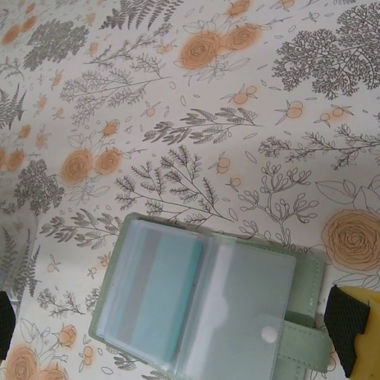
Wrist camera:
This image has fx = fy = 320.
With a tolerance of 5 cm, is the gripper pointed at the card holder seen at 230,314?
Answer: No.
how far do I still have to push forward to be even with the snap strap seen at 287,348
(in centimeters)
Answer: 5.9 cm more.
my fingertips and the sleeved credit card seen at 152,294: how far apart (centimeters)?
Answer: roughly 15.1 cm
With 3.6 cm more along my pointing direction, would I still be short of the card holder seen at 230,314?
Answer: Yes.
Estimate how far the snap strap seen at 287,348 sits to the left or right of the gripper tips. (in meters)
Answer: 0.071 m to the right, more or less.
